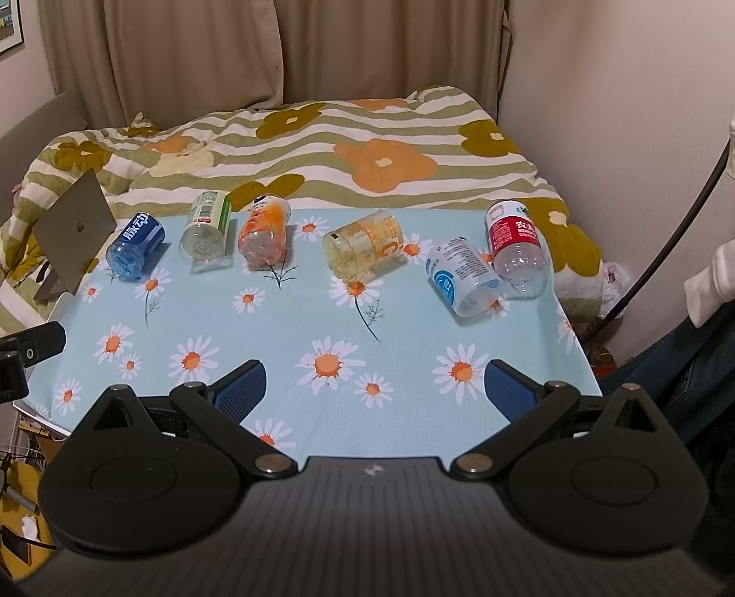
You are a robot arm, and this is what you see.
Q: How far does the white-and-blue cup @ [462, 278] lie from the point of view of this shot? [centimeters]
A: Relative to the camera, the white-and-blue cup @ [462, 278] sits at a depth of 33.8 centimeters.
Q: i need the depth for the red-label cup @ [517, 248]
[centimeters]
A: From where the picture was taken, the red-label cup @ [517, 248] is about 36.4 centimeters away.
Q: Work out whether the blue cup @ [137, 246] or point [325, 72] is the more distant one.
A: When the blue cup @ [137, 246] and point [325, 72] are compared by camera distance, the farther is point [325, 72].
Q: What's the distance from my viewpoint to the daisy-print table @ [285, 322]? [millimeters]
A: The camera is separated from the daisy-print table @ [285, 322] by 369 millimeters.
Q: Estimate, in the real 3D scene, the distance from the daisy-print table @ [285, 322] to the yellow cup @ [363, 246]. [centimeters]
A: The daisy-print table @ [285, 322] and the yellow cup @ [363, 246] sit about 12.0 centimeters from each other.
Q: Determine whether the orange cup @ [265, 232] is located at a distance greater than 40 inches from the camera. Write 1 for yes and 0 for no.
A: 0
